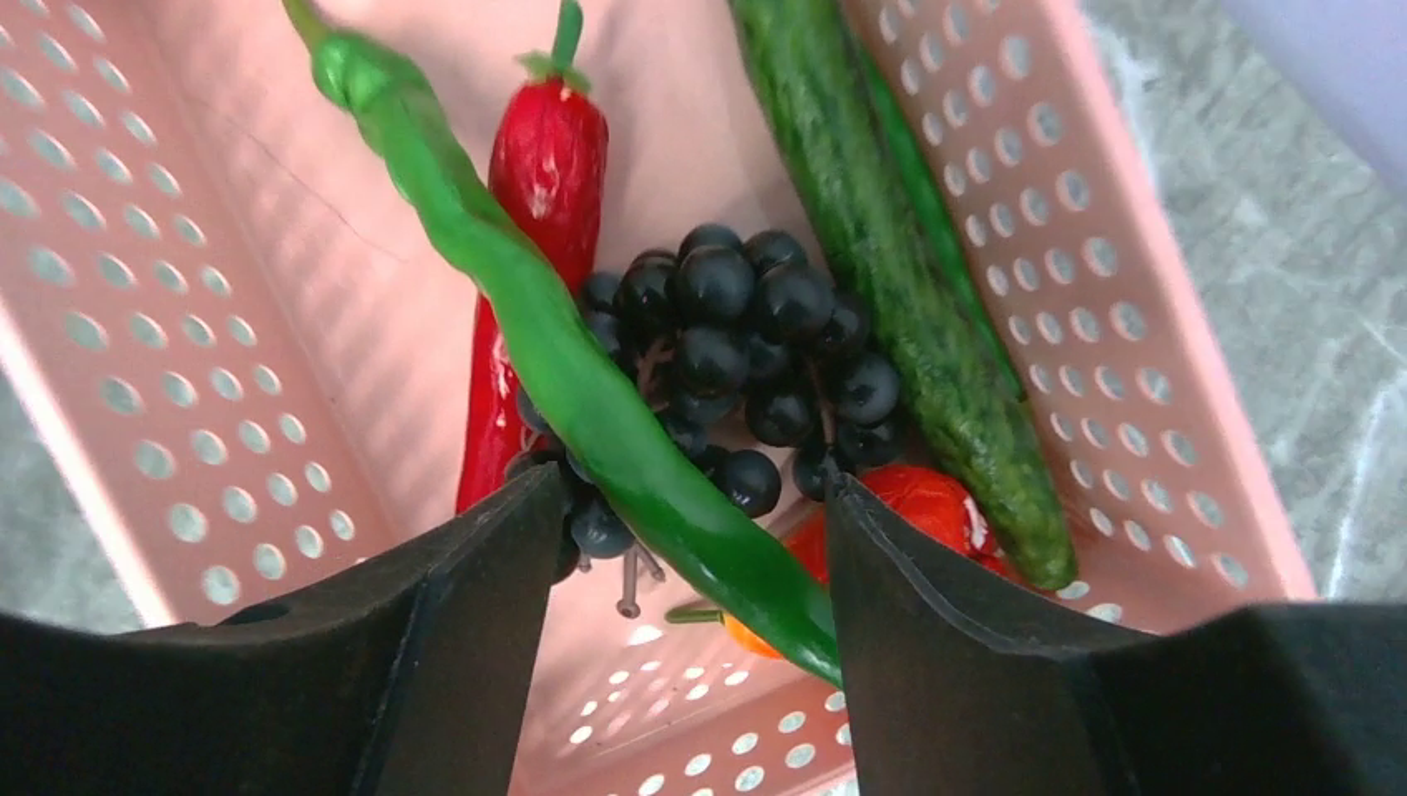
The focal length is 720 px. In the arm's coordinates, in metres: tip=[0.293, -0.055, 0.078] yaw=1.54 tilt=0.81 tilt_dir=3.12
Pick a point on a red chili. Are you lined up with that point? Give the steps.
Red chili: at (550, 141)
Where the gripper would land, going straight down: (688, 485)
Offset right in the image: about -0.036 m
Offset up in the image: about 0.080 m
Image right, in the arm's axes = (cos(yaw), sin(yaw)) = (cos(1.54), sin(1.54)) = (0.031, 1.000)
Image up, in the arm's axes = (-sin(yaw), cos(yaw)) = (-1.000, 0.031)
Move = offset right * image right + offset up * image up = -0.036 * (0.031, 1.000) + 0.080 * (-1.000, 0.031) = (-0.081, -0.034) m
Goal = tip + move = (0.293, -0.055) + (-0.081, -0.034) = (0.212, -0.089) m
Distance to move = sqrt((-0.081)^2 + (-0.034)^2) = 0.088 m
Lined up (within 0.02 m)? 0.088 >= 0.02, so no
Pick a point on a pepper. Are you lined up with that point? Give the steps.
Pepper: at (720, 551)
Where the gripper would land, going straight down: (688, 485)
Offset right in the image: about 0.007 m
Offset up in the image: about -0.012 m
Image right, in the arm's axes = (cos(yaw), sin(yaw)) = (cos(1.54), sin(1.54)) = (0.031, 1.000)
Image up, in the arm's axes = (-sin(yaw), cos(yaw)) = (-1.000, 0.031)
Move = offset right * image right + offset up * image up = 0.007 * (0.031, 1.000) + (-0.012) * (-1.000, 0.031) = (0.012, 0.007) m
Goal = tip + move = (0.293, -0.055) + (0.012, 0.007) = (0.305, -0.048) m
Distance to move = sqrt(0.012^2 + 0.007^2) = 0.014 m
Lined up (within 0.02 m)? 0.014 < 0.02, so yes
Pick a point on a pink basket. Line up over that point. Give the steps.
Pink basket: at (236, 305)
Where the gripper would land, going straight down: (688, 485)
Offset right in the image: about -0.124 m
Offset up in the image: about 0.040 m
Image right, in the arm's axes = (cos(yaw), sin(yaw)) = (cos(1.54), sin(1.54)) = (0.031, 1.000)
Image up, in the arm's axes = (-sin(yaw), cos(yaw)) = (-1.000, 0.031)
Move = offset right * image right + offset up * image up = -0.124 * (0.031, 1.000) + 0.040 * (-1.000, 0.031) = (-0.044, -0.123) m
Goal = tip + move = (0.293, -0.055) + (-0.044, -0.123) = (0.249, -0.178) m
Distance to move = sqrt((-0.044)^2 + (-0.123)^2) = 0.131 m
Lined up already (within 0.02 m)? 0.131 >= 0.02, so no
